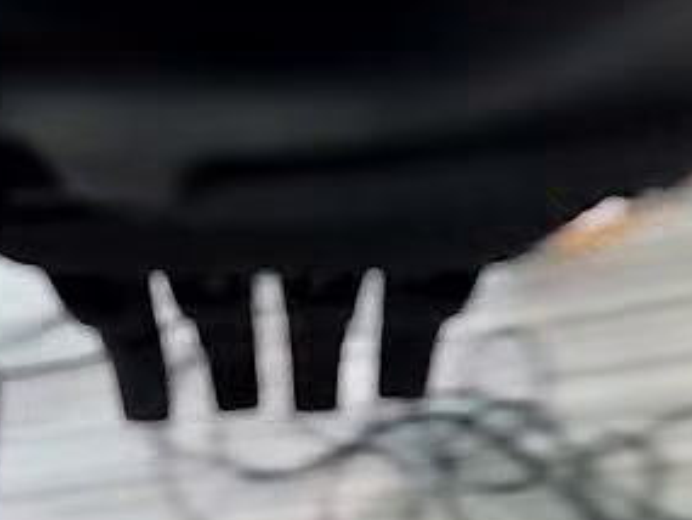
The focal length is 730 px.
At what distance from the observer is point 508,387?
615 mm

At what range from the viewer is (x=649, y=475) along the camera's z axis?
54.5cm

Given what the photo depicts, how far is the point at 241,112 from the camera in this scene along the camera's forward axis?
2.04 inches

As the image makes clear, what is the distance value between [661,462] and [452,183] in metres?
0.56

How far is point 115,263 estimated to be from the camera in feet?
0.23

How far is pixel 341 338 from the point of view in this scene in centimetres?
12.2

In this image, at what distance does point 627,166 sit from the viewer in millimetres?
58

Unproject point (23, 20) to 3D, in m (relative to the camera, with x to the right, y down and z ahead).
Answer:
(-0.020, -0.014, 0.047)

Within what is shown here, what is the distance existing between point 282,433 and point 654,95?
62.9 centimetres

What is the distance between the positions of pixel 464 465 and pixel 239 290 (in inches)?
20.32

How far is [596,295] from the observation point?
25.11 inches

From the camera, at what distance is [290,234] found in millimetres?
63

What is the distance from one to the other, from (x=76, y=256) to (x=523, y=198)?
0.130ft

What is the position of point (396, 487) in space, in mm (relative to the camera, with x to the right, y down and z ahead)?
(42, 190, 596)

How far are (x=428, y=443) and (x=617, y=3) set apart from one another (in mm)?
587

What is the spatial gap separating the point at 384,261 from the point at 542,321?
1.959ft

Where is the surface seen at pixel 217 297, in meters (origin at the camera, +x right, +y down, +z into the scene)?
(-0.020, 0.006, 0.113)

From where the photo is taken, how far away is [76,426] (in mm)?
730
